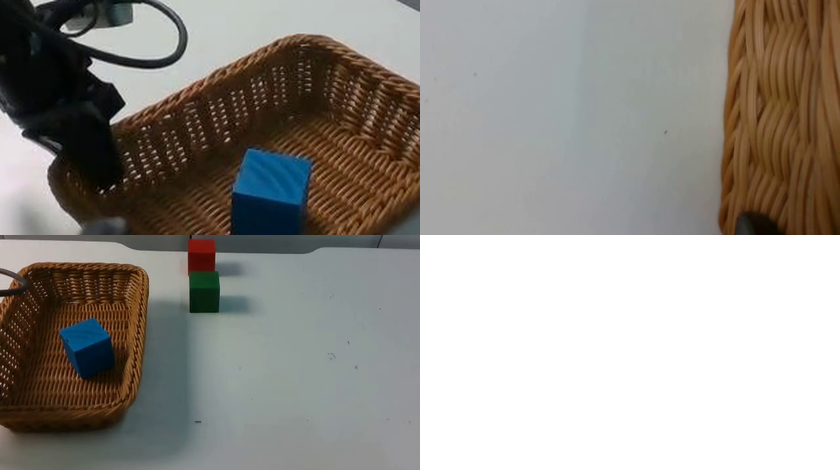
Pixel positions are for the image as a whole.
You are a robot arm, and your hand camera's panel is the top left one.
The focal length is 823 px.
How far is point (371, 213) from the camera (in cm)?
56.8
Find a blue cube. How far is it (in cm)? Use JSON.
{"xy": [271, 200], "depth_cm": 57.8}
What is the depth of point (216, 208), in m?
0.649
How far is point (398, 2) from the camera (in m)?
1.008
